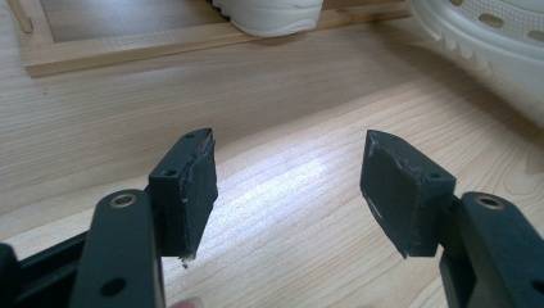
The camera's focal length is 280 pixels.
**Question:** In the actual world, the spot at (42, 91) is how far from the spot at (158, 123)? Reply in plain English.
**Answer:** A straight line from the spot at (42, 91) to the spot at (158, 123) would be 7.7 centimetres long.

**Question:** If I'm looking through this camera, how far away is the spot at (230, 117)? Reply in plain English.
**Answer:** The distance between the lens and the spot at (230, 117) is 20.6 centimetres.

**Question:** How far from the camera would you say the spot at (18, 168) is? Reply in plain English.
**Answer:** Judging by eye, the spot at (18, 168) is 15.1 centimetres from the camera.

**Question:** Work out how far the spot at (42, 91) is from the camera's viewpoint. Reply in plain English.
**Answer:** The camera is separated from the spot at (42, 91) by 18.1 centimetres.

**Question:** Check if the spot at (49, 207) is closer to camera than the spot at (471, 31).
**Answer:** Yes.

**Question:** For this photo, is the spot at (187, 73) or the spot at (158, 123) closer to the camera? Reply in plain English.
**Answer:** From the camera's viewpoint, the closer of the spot at (187, 73) and the spot at (158, 123) is the spot at (158, 123).

